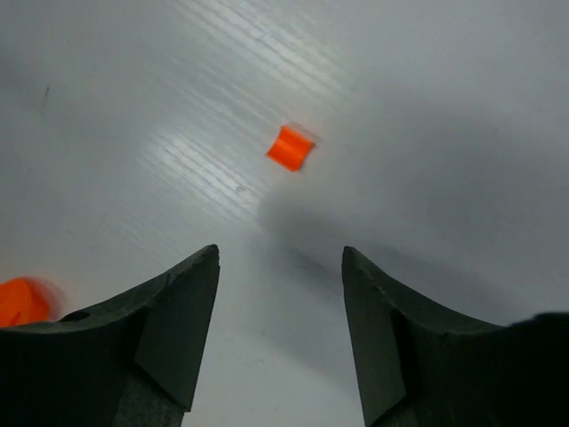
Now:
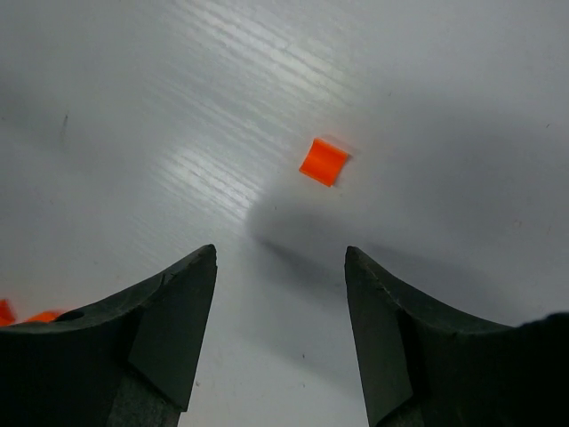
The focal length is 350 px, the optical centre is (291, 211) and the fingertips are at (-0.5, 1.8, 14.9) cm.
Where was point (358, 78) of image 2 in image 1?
[327, 72]
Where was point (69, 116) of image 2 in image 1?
[51, 87]
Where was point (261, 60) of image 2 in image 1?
[237, 48]
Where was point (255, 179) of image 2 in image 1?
[225, 160]
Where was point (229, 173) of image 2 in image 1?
[201, 153]
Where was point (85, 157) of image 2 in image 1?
[67, 131]
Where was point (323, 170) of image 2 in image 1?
[288, 157]
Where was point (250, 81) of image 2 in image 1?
[225, 66]
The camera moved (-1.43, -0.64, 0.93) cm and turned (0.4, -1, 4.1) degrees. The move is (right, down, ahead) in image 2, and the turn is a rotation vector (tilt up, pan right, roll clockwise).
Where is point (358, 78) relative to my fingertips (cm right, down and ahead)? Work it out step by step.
Same point in image 1: (327, 72)
Lens distortion: small
Corrected for the turn = (327, 72) rotated by (-0.4, 1, -4.1) degrees = (323, 72)
Shift in x = 323 - 358 = -35 px
Pixels from centre = 323 - 291 = 32 px
Depth = (focal length × move right - pixels from centre × move ahead) / shift = (350 × (-1.43) - 32 × 0.93) / (-35) = (-500.5 - 29.76) / (-35) = -530.26 / (-35) = 15.2 cm
Right of the camera = (x - centre x) × depth / focal length = (358 - 291) × 15.2 / 350 = 2.9 cm
Down from the camera = (y - centre y) × depth / focal length = (78 - 211) × 15.2 / 350 = -5.8 cm
Offset = (right, down, depth) - fingertips = (2.9, -5.8, 15.2) - (-0.5, 1.8, 14.9) = (3.4, -7.6, 0.3) cm
Between the fingers? no
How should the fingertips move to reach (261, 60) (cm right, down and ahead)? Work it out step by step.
Same point in image 1: (237, 48)
Lens distortion: small
Corrected for the turn = (237, 48) rotated by (-0.4, 1, -4.1) degrees = (232, 55)
Shift in x = 232 - 261 = -29 px
Pixels from centre = 232 - 291 = -59 px
Depth = (focal length × move right - pixels from centre × move ahead) / shift = (350 × (-1.43) - (-59) × 0.93) / (-29) = (-500.5 - (-54.87)) / (-29) = -445.63 / (-29) = 15.4 cm
Right of the camera = (x - centre x) × depth / focal length = (261 - 291) × 15.4 / 350 = -1.3 cm
Down from the camera = (y - centre y) × depth / focal length = (60 - 211) × 15.4 / 350 = -6.6 cm
Offset = (right, down, depth) - fingertips = (-1.3, -6.6, 15.4) - (-0.5, 1.8, 14.9) = (-0.8, -8.4, 0.5) cm
Between the fingers? no
